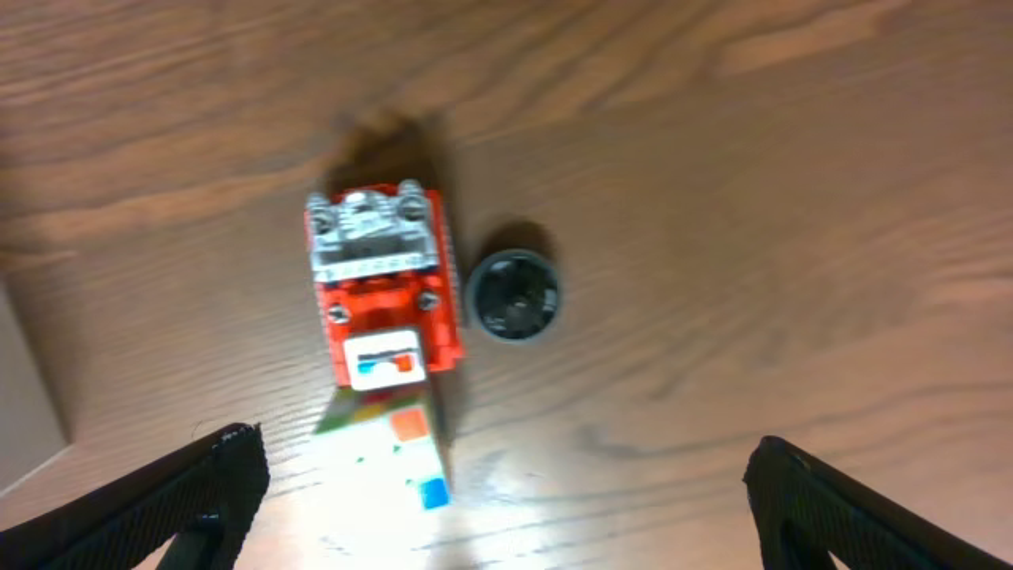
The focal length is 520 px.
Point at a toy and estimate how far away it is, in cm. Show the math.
Pixel: (377, 236)
Edges: (370, 188), (401, 383)
Apparent span = √((401 − 370)² + (383 − 188)²) = 197 px
Real span ≈ 8.6 cm
Depth = focal length × real span / apparent span = 520 × 8.6 / 197 = 22.7 cm
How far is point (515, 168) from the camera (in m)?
0.288
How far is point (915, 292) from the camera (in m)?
0.328
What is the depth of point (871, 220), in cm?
31.6
